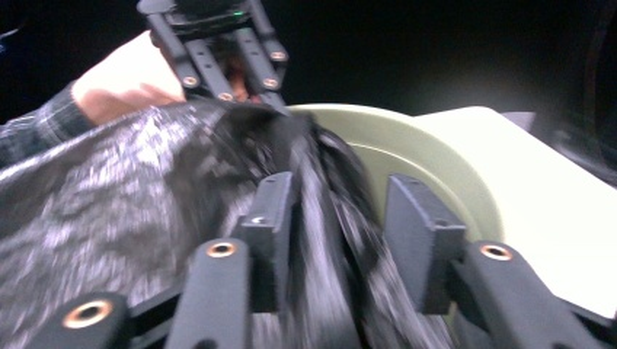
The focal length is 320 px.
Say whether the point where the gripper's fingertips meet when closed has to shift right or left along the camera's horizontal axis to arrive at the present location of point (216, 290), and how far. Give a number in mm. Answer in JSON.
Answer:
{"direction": "left", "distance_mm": 26}

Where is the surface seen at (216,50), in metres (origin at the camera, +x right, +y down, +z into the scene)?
(-0.062, -0.084, 0.213)

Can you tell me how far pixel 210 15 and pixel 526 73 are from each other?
4.839ft

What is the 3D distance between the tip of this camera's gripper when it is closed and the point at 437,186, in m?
0.127

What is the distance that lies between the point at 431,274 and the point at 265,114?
0.130 meters

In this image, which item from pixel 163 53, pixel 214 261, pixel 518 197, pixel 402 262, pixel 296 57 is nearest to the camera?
pixel 214 261

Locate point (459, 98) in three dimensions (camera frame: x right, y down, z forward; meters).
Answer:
(0.628, -0.317, 1.310)

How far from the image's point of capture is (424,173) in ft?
0.729

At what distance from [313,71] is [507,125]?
2.429ft

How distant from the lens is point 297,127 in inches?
6.62

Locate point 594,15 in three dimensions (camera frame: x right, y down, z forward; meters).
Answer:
(1.011, -0.562, 1.114)

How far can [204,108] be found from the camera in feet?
0.546

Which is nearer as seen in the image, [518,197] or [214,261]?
[214,261]

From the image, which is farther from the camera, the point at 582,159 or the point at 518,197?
the point at 582,159

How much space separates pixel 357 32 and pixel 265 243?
3.794ft

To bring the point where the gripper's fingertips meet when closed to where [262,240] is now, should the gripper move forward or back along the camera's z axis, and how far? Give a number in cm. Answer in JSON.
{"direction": "back", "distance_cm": 3.9}

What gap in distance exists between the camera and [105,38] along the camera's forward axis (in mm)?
978

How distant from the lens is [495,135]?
21.13 inches

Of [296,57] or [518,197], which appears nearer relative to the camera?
[518,197]

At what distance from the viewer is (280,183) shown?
94mm

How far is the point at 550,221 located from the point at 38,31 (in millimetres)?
1322

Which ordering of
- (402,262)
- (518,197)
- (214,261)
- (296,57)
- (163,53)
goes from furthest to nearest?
(296,57) > (518,197) > (163,53) > (402,262) > (214,261)

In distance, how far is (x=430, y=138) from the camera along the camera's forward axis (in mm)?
210

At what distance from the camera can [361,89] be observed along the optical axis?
4.016ft

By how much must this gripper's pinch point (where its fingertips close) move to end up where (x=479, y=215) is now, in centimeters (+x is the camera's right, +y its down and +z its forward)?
(8.5, 1.6, 6.0)

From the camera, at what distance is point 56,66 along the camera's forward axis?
39.57 inches

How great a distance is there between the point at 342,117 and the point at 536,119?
1.522m
